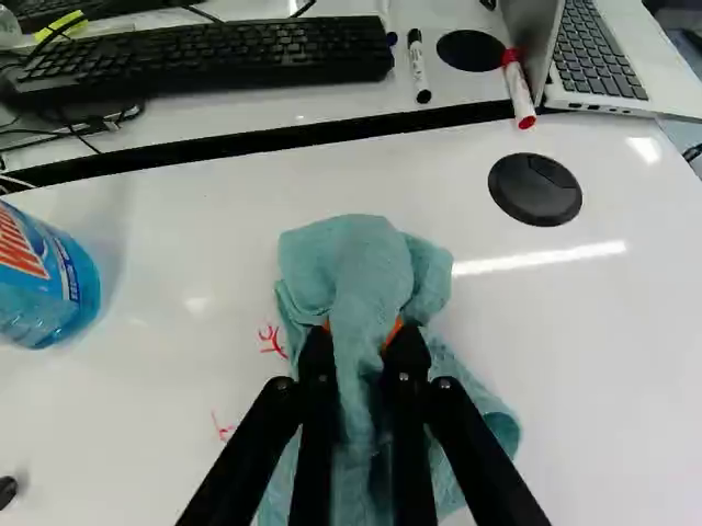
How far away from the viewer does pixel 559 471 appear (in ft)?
0.570

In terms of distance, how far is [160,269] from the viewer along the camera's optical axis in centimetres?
23.1

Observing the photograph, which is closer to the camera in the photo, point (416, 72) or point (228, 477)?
point (228, 477)

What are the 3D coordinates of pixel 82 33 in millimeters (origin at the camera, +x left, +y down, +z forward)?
(409, -354, 359)

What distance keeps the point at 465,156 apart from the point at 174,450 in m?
0.359

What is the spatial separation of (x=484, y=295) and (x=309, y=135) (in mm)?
246

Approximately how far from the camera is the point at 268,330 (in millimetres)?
211

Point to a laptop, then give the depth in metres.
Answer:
(598,56), 0.311 metres

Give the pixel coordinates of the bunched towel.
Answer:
[349, 264]

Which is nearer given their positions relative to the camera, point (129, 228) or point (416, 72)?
point (129, 228)

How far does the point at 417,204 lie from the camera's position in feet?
0.838

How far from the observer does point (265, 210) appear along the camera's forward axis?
25.3 cm

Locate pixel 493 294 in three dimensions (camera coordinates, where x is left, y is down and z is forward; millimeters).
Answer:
(-112, 18, 222)

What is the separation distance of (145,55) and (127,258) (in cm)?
24.5

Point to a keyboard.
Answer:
[210, 60]

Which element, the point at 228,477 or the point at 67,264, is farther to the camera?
the point at 67,264

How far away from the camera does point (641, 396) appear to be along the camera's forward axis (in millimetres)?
191

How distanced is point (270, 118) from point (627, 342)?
400 millimetres

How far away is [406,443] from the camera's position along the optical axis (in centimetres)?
9.8

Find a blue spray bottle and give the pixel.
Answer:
[44, 279]

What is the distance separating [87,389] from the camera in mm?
194
